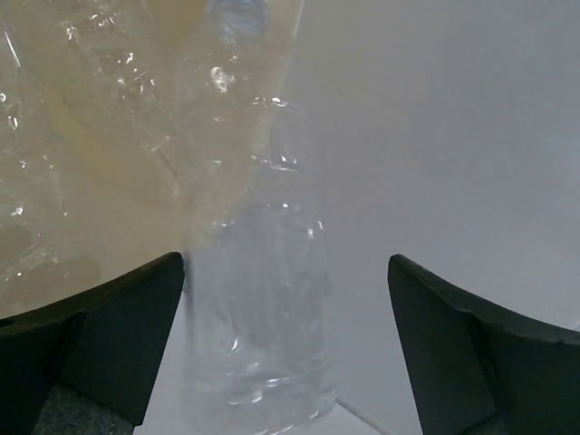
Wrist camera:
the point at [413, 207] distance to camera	0.354 m.
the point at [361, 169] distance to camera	0.365 m.
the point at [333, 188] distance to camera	0.389 m.
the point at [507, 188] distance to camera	0.306 m.
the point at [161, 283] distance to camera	0.125 m.
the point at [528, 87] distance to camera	0.271 m.
